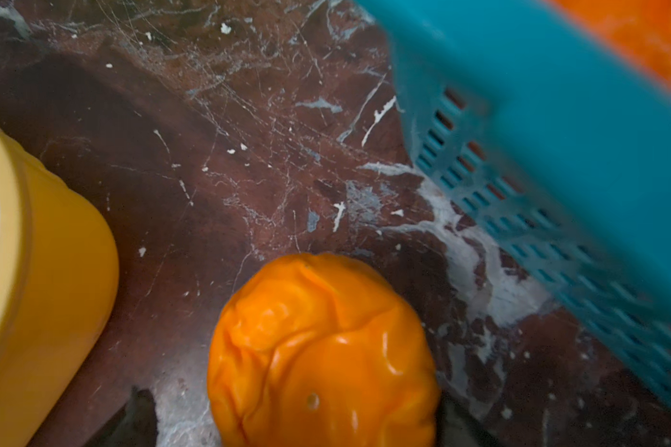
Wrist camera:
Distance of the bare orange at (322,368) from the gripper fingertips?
2.3 centimeters
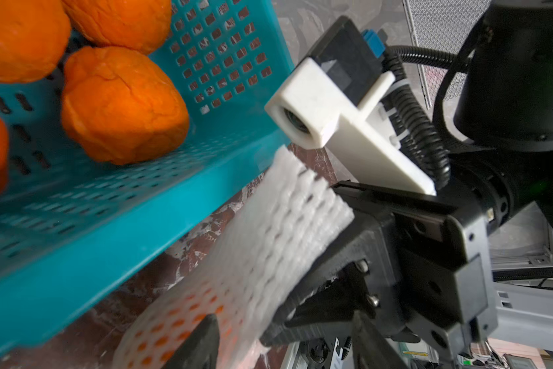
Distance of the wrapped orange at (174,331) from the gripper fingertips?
5.5 centimeters
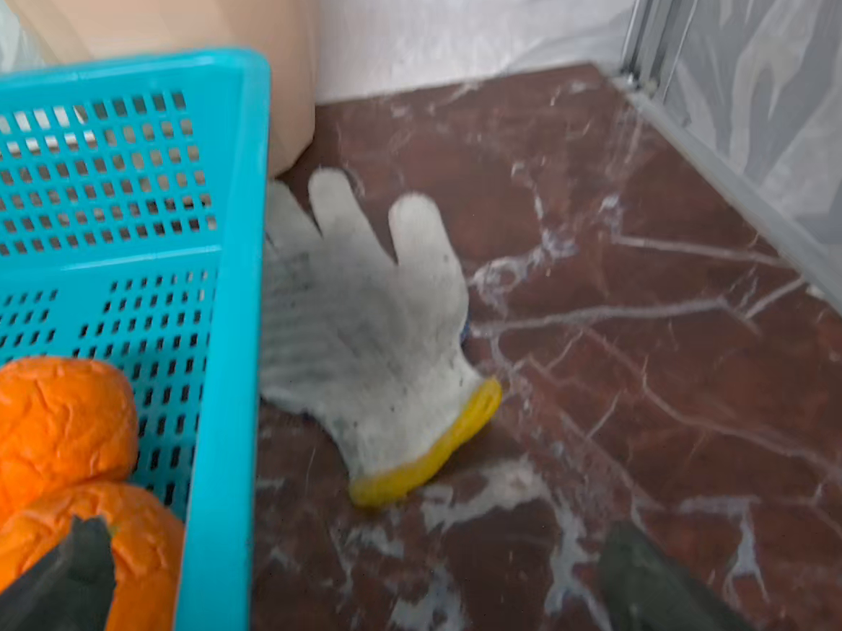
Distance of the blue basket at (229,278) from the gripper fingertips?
7.3 centimeters
